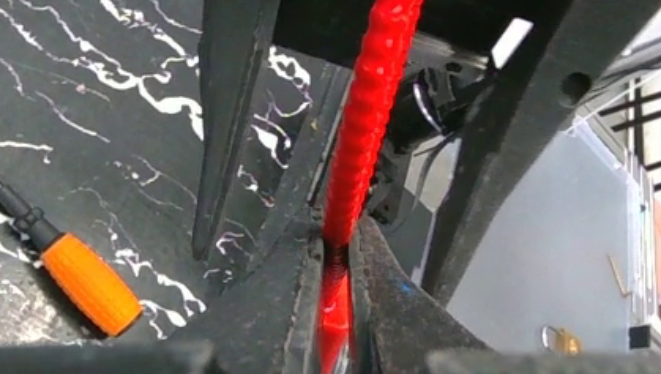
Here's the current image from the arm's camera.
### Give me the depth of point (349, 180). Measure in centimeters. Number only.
11.9

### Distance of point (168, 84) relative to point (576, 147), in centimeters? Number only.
62.8

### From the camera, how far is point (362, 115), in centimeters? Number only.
11.1

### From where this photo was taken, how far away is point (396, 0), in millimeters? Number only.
110

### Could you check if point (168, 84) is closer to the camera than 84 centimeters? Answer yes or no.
Yes

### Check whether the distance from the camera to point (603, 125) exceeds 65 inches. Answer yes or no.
No

